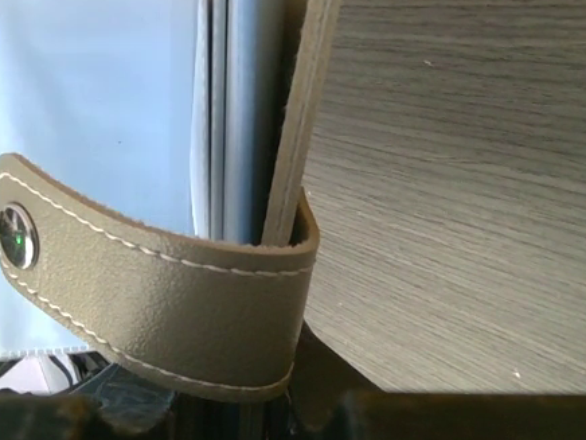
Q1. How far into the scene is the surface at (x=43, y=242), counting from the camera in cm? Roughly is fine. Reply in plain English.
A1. It's roughly 8 centimeters from the lens.

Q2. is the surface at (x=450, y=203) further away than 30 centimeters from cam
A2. no

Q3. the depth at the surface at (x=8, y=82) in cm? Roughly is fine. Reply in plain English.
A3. 12 centimeters.

